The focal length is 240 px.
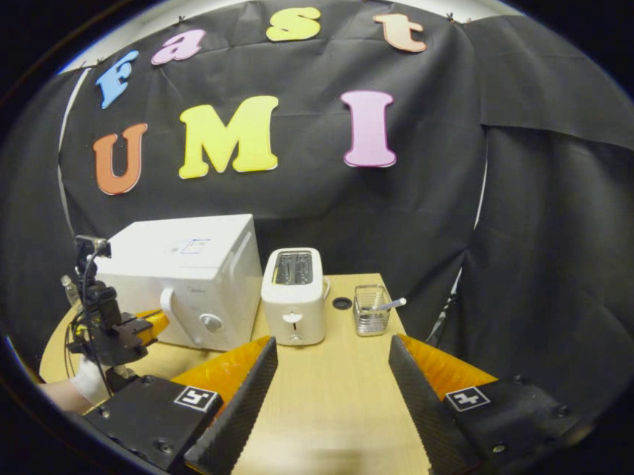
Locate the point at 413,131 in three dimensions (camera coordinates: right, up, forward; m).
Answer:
(0.319, 0.410, 0.669)

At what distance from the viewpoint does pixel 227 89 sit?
24.84 inches

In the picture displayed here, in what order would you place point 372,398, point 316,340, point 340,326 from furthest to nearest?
point 340,326
point 316,340
point 372,398

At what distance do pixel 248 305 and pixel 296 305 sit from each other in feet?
0.512

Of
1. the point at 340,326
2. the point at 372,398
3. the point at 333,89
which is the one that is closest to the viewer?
the point at 372,398

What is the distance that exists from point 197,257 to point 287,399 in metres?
0.355

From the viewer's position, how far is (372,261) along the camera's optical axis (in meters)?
0.874

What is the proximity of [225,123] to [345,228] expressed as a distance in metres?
0.608

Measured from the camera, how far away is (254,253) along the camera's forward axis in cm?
62.5

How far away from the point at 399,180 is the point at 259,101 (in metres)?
0.574

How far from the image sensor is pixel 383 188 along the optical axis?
0.760m

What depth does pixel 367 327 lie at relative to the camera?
0.498 meters

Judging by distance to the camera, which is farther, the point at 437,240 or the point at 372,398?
the point at 437,240

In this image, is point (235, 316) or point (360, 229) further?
point (360, 229)

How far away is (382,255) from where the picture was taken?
861mm

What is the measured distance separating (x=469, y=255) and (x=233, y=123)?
1063 mm

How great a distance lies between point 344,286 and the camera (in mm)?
715

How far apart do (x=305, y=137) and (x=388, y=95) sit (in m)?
0.330

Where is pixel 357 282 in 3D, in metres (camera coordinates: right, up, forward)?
(0.133, -0.165, 0.740)

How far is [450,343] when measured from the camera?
90.0 centimetres

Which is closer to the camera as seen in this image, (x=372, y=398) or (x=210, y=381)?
(x=210, y=381)

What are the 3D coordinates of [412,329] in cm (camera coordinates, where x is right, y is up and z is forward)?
(49.9, -54.4, 107.3)

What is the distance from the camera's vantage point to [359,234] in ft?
2.723
